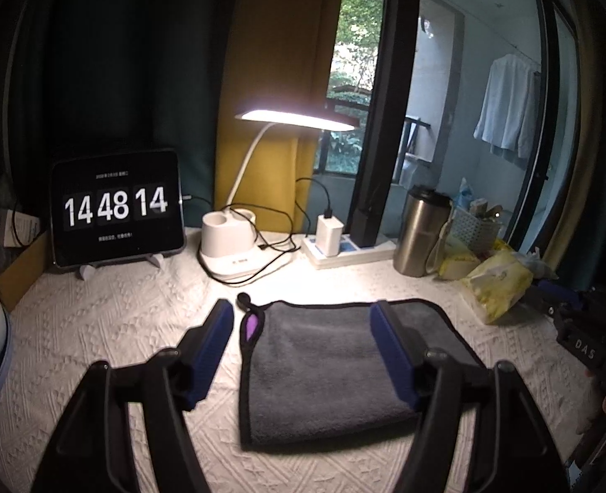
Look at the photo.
Less than 6.8 inches from the camera: is that where the worktop at (x=106, y=312) is?
A) No B) Yes
=> A)
Check which of the spot at pixel (x=212, y=236) and the spot at pixel (x=381, y=440) is farther from the camera.
A) the spot at pixel (x=381, y=440) B) the spot at pixel (x=212, y=236)
=> B)
Give the depth of the spot at pixel (x=251, y=91) relative to the camera.
A) 13 inches B) 25 inches
=> A)
When you look at this picture and think about how far things are from the camera, which would you say is nearer, the spot at pixel (x=157, y=157) or the spot at pixel (x=468, y=144)?
A) the spot at pixel (x=468, y=144) B) the spot at pixel (x=157, y=157)
=> B)
Compute the norm of the vector from the spot at pixel (x=381, y=440) to the worktop at (x=106, y=312).
A) 14 inches B) 5 inches C) 10 inches D) 7 inches
=> A)
How far apart, point to point, are the spot at pixel (x=251, y=91) and the spot at pixel (x=157, y=157)?
A) 8 inches B) 14 inches
=> A)
